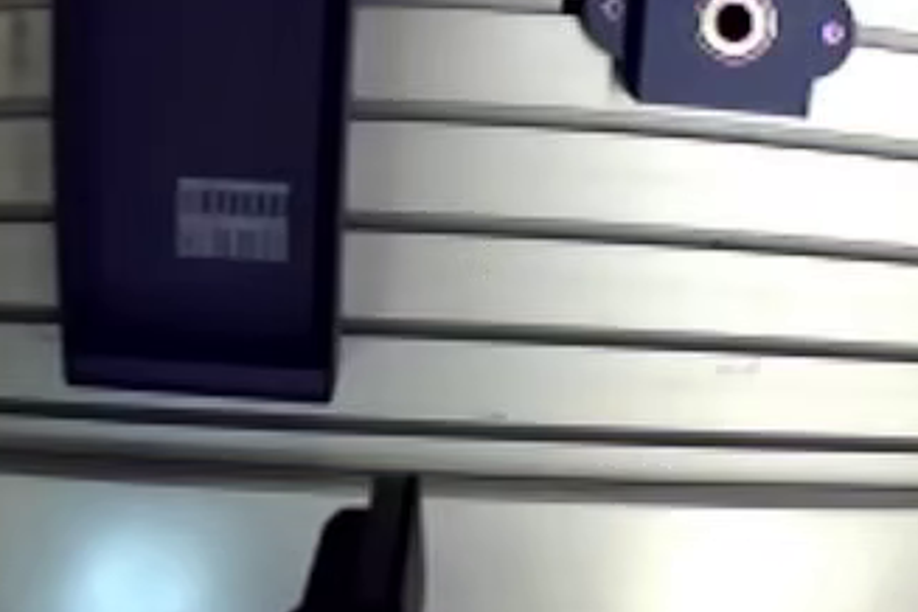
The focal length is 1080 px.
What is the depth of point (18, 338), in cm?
48.7
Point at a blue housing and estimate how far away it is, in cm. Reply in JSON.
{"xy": [722, 21], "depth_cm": 42.7}
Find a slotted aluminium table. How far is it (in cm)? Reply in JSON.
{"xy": [717, 310], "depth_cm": 49.2}
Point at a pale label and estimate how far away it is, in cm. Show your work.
Pixel: (237, 214)
Edge pixels: (233, 181), (233, 259)
Size in the image = 259 − 181 = 78 px
Real size ≈ 3.5 cm
Depth = focal length × real size / size in the image = 1080 × 3.5 / 78 = 48.5 cm
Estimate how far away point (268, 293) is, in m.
0.476
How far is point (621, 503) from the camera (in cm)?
52.0
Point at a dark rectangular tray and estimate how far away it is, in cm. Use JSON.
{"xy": [197, 54], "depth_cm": 43.3}
